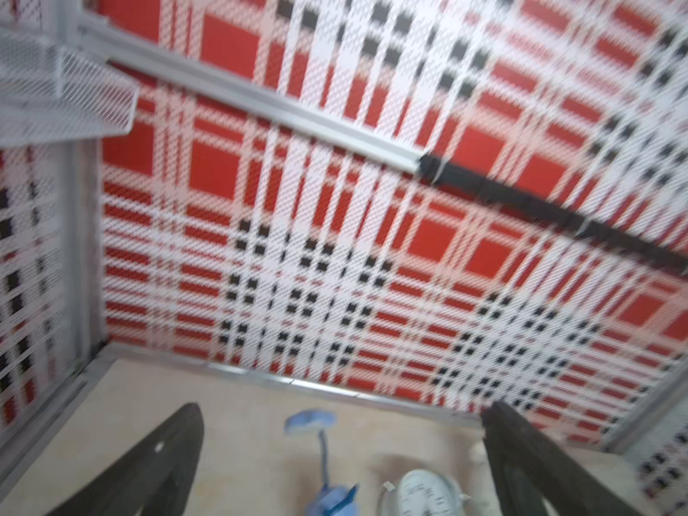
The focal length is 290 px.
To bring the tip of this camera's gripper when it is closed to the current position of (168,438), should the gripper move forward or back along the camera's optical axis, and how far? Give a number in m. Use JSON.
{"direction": "back", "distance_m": 0.017}

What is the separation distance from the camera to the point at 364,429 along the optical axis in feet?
1.761

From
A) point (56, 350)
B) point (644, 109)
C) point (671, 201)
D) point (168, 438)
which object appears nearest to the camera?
point (168, 438)

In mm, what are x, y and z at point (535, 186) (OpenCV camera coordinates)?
(299, -104, 456)

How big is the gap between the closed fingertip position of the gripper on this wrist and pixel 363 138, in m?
0.357

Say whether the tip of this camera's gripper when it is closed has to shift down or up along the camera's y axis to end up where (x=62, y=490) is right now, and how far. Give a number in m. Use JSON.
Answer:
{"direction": "down", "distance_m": 0.205}

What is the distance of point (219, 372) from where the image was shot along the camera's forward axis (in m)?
0.546

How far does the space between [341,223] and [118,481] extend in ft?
1.387

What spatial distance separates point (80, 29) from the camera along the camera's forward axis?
0.312 m

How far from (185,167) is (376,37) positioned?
11.91 inches

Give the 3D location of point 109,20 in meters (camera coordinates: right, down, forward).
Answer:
(-0.272, -0.257, 0.330)

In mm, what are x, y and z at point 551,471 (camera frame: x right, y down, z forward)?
(48, 46, 67)

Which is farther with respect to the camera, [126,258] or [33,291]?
[126,258]

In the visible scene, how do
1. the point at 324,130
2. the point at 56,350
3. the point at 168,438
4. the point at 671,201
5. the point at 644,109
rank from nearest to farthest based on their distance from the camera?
the point at 168,438 → the point at 324,130 → the point at 644,109 → the point at 56,350 → the point at 671,201

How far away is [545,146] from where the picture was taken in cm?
43.0

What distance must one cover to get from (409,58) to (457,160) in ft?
0.481

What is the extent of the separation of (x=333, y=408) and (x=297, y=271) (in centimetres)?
25.6

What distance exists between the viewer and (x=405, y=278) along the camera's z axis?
0.530 m

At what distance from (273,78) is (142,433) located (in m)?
0.494

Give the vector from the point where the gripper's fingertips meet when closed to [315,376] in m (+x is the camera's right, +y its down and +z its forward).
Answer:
(-0.061, 0.192, 0.536)

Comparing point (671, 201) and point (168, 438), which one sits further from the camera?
point (671, 201)

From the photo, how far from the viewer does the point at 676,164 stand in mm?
453

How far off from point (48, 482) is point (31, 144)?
370 mm

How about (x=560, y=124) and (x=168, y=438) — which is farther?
(x=560, y=124)

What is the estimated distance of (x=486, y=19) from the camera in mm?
356

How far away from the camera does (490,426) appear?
3.65 inches

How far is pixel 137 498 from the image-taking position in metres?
0.067
